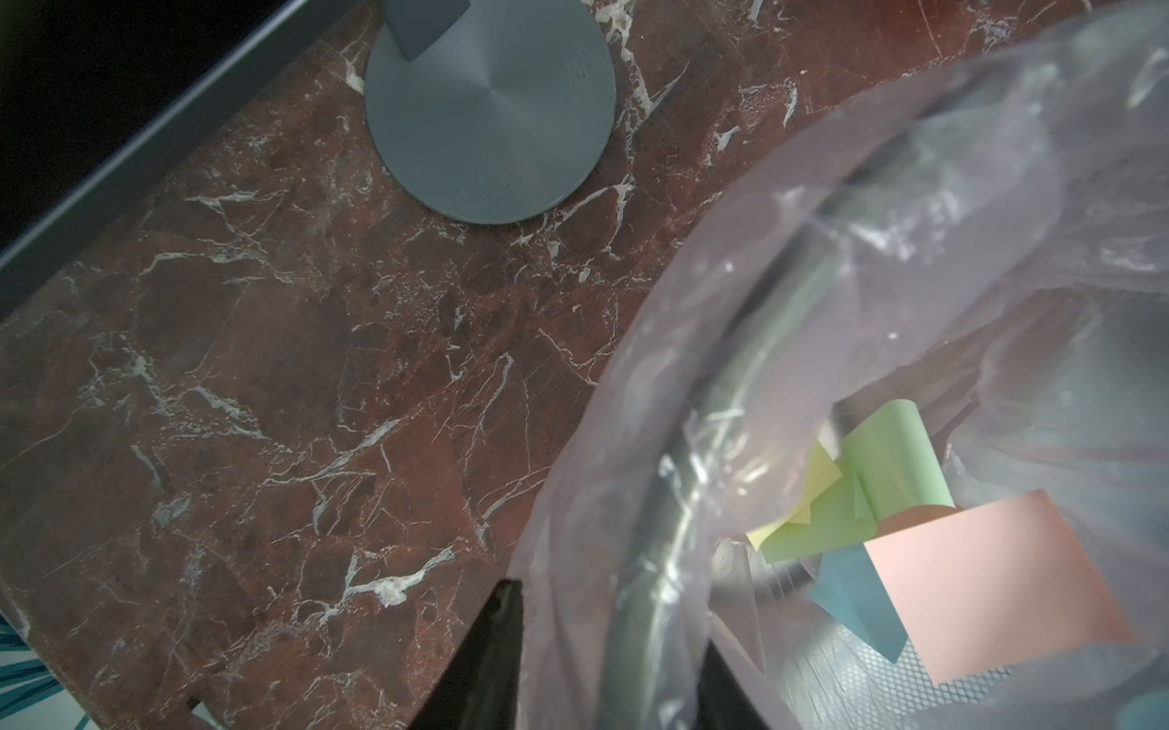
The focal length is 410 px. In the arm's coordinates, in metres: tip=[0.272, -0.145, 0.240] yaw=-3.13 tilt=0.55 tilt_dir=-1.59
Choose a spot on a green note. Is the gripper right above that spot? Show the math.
Green note: at (892, 468)
Where the gripper would land: (584, 594)
Offset right in the picture ≈ 0.158 m
Offset up in the picture ≈ 0.009 m
Picture right, in the arm's axes = (cos(yaw), sin(yaw)) = (cos(-3.13), sin(-3.13)) = (-1.000, -0.012)
Picture up, in the arm's axes = (-sin(yaw), cos(yaw)) = (0.012, -1.000)
Move = offset right × picture right + offset up × picture up = 0.158 × (-1.000, -0.012) + 0.009 × (0.012, -1.000) = (-0.158, -0.011) m
Target = tip + move = (0.272, -0.145) + (-0.158, -0.011) = (0.114, -0.156) m
Distance to move = √((-0.158)² + (-0.011)²) = 0.158 m
Lined up (within 0.02 m)? 0.158 ≥ 0.02, so no
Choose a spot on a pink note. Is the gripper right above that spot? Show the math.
Pink note: at (987, 587)
Where the gripper would land: (584, 594)
Offset right in the picture ≈ 0.169 m
Offset up in the picture ≈ -0.031 m
Picture right, in the arm's axes = (cos(yaw), sin(yaw)) = (cos(-3.13), sin(-3.13)) = (-1.000, -0.012)
Picture up, in the arm's axes = (-sin(yaw), cos(yaw)) = (0.012, -1.000)
Move = offset right × picture right + offset up × picture up = 0.169 × (-1.000, -0.012) + (-0.031) × (0.012, -1.000) = (-0.169, 0.029) m
Target = tip + move = (0.272, -0.145) + (-0.169, 0.029) = (0.103, -0.116) m
Distance to move = √((-0.169)² + 0.029²) = 0.171 m
Lined up (within 0.02 m)? 0.171 ≥ 0.02, so no
